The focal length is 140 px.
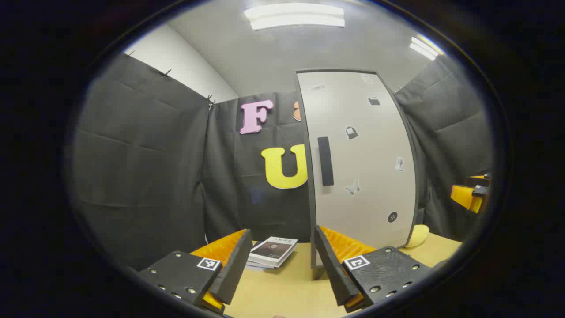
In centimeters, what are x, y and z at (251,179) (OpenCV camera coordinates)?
(-23.5, 16.2, 107.0)

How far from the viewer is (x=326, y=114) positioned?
1.402 feet

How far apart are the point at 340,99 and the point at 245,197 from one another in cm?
98.4

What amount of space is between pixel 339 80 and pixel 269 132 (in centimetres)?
77.1

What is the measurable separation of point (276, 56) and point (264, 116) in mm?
1637

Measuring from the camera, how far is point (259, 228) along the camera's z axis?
100.7cm

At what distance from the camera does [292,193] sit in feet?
3.304

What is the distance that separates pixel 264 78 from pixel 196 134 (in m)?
2.059

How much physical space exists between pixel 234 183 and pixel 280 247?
673mm

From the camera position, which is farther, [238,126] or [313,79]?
[238,126]

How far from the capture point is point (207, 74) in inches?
63.37

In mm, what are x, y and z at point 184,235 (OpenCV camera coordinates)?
(-705, 612, 703)

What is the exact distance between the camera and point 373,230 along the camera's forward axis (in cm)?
31.9

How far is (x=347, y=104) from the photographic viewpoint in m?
0.417

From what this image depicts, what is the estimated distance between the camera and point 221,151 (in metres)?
1.117

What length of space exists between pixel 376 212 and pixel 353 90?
490 millimetres

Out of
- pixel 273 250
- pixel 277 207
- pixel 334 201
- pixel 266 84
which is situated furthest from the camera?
pixel 266 84

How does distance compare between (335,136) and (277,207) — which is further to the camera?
(277,207)

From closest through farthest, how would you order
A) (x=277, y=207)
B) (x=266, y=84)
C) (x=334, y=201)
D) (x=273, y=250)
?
(x=334, y=201), (x=273, y=250), (x=277, y=207), (x=266, y=84)

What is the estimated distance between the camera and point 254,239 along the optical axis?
39.47 inches

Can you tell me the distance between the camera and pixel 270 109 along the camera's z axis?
46.29 inches

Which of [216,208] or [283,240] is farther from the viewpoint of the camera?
[216,208]

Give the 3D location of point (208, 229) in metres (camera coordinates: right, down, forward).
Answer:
(-0.643, 0.683, 0.978)
